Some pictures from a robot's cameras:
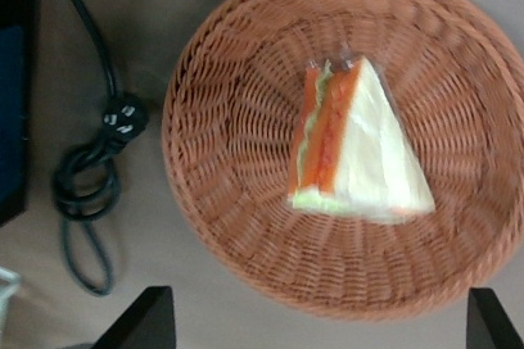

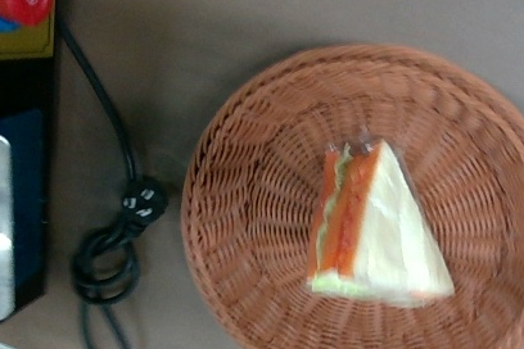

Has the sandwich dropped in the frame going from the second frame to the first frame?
no
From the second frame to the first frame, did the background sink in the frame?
no
